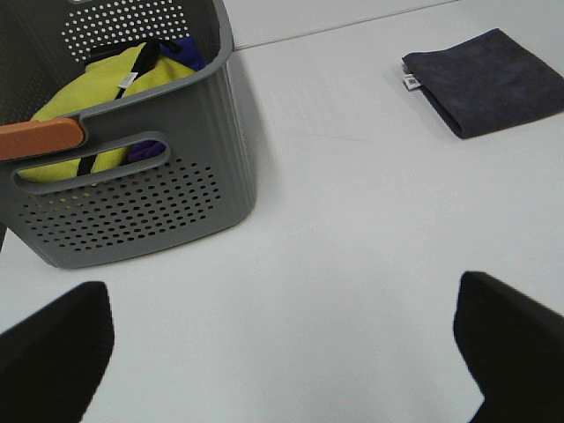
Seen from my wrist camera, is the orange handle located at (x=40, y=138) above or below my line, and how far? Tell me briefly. Roughly 0.2cm up.
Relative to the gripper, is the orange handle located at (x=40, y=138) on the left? Yes
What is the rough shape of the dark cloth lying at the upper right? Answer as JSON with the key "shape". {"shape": "rectangle"}
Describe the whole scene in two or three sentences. A grey plastic basket with an orange piece on its front edge sits at the upper left of a white surface, holding yellow, black and purple fabric. A dark piece of cloth with a small white tag lies at the upper right. Two dark gripper fingers show at the lower left and lower right.
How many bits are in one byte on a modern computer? Eight bits
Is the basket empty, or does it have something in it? The basket has some fabric in it.
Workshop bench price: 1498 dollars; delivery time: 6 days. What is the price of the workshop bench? The workshop bench costs 1498 dollars.
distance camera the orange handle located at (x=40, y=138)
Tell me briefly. Looks like 29.1cm.
